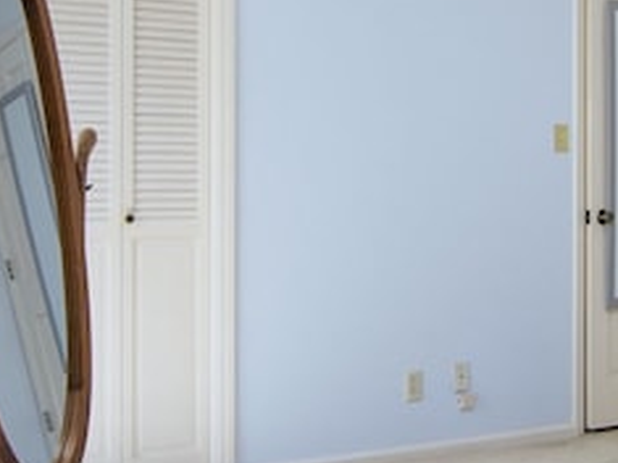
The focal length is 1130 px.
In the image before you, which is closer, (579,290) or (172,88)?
(172,88)

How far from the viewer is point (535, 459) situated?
427 centimetres

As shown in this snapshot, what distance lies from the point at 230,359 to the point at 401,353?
0.68m

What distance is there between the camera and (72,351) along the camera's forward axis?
96.9 inches

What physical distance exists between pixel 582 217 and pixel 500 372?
74 cm

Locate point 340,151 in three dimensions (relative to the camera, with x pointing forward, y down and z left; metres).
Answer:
(4.15, -0.29, -0.12)

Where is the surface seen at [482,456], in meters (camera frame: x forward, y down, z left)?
(4.32, 0.87, -0.67)

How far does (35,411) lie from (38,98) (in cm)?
64

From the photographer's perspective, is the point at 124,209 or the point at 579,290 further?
the point at 579,290

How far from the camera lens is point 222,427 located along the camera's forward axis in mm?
3973

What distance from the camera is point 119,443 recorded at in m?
3.90

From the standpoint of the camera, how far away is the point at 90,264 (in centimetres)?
384

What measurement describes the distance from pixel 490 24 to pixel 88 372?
8.29ft

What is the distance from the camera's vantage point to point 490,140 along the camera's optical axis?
174 inches

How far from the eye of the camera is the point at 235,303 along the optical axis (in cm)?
398

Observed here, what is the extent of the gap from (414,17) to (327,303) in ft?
3.72

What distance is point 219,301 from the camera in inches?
156

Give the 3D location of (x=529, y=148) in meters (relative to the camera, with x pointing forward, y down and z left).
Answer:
(4.51, -0.34, -0.90)

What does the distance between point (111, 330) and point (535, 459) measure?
1.65 metres

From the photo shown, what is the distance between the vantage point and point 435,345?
433 centimetres
